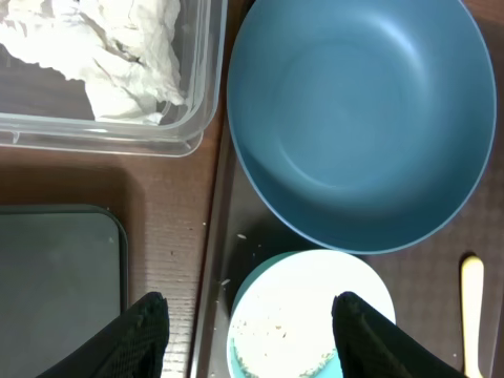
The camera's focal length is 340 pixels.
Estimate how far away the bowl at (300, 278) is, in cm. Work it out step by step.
True size: about 11.0 cm
Edge pixels: (228, 335), (375, 272)
Size in the image = sqrt((375 - 228)^2 + (335 - 272)^2) = 160 px
Depth = focal length * true size / size in the image = 340 * 11.0 / 160 = 23.4 cm
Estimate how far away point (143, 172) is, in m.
0.242
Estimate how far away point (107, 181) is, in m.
0.237
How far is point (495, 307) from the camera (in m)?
0.317
